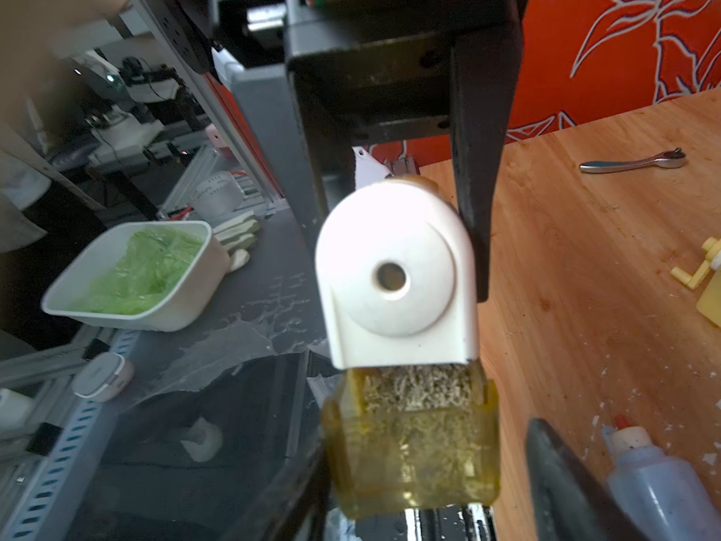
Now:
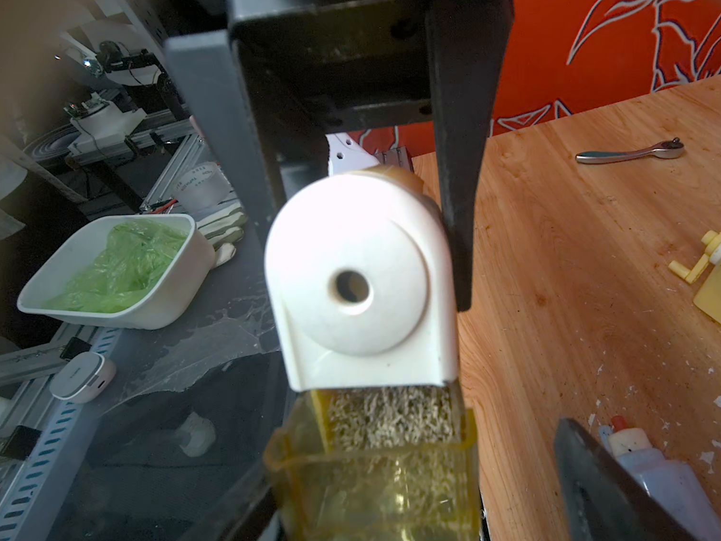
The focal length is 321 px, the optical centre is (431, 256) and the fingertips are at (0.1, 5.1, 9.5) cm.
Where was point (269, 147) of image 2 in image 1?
[315, 160]
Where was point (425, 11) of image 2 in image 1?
[450, 46]
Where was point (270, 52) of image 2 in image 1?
[317, 80]
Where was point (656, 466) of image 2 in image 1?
[656, 462]
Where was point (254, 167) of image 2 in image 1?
[303, 177]
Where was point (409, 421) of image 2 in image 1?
[434, 399]
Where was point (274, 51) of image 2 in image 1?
[320, 79]
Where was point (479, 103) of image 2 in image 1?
[495, 120]
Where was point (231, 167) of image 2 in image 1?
[284, 178]
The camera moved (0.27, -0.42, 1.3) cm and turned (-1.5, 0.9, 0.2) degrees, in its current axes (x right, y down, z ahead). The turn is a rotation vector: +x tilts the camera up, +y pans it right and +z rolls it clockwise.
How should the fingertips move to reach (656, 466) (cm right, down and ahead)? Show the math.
In image 1: (656, 462)
Lens distortion: small
With the camera's turn undone = (656, 462) rotated by (1.5, -0.9, -0.2) degrees = (646, 447)
Disparity in y = 447 − 466 = -19 px
Pixels from centre = 447 − 256 = 191 px
Depth = (focal length × move down − pixels from centre × move ahead) ÷ disparity = (321 × (-0.42) − 191 × 1.3) ÷ (-19) = (-134.82 − 248.3) ÷ (-19) = -383.12 ÷ (-19) = 20.2 cm
Right of the camera ≈ 14.2 cm
Down from the camera ≈ 12.4 cm
From the fingertips = (right, down, depth) − fingertips = (14.2, 12.4, 20.2) − (0.1, 5.1, 9.5) = (14.1, 7.3, 10.7) cm
Between the fingers? no
